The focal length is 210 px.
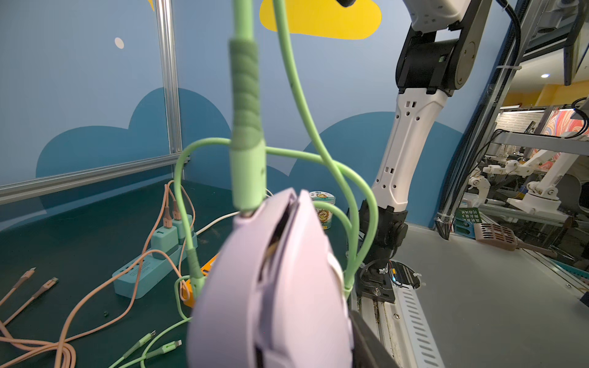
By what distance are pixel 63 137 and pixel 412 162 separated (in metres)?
0.78

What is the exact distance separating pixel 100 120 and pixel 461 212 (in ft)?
3.83

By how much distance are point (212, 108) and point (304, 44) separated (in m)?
0.37

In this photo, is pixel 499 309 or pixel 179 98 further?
pixel 179 98

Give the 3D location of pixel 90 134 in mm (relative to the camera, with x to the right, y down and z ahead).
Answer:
(-532, -161, 547)

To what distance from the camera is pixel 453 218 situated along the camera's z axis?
2.071 ft

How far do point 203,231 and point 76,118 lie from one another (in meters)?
0.42

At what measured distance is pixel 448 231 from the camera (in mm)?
627

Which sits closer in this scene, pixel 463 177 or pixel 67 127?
pixel 67 127

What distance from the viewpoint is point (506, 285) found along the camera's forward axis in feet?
1.55

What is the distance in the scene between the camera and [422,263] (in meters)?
0.50

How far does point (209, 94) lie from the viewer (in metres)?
0.72

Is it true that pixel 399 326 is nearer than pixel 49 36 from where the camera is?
Yes

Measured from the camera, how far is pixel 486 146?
1.796 ft

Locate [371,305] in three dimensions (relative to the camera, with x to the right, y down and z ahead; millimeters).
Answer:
(142, 175, 362)

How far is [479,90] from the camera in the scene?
533 millimetres

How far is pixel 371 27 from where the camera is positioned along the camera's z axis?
569 mm
